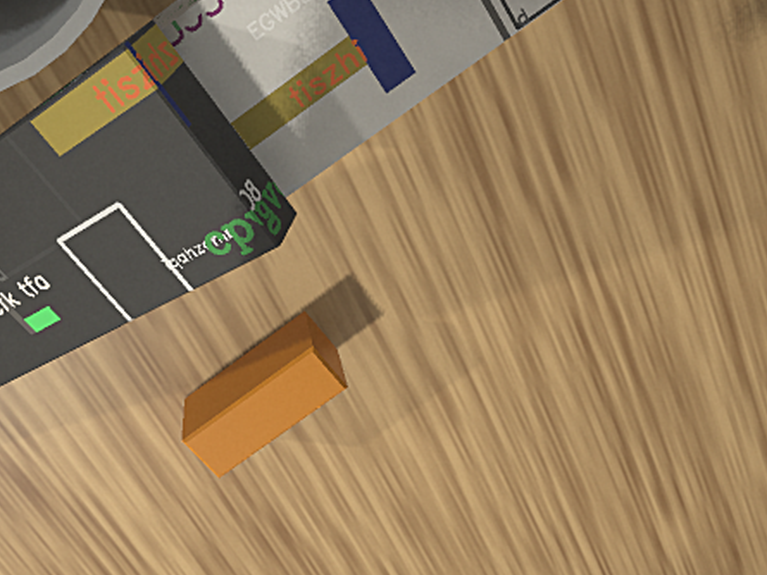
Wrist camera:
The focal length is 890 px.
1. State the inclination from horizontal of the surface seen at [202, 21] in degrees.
0
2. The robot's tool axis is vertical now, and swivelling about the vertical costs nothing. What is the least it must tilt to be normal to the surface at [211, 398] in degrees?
90
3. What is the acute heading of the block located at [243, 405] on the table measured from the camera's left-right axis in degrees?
35
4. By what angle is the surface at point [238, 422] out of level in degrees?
0
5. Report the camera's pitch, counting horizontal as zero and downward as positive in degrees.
66
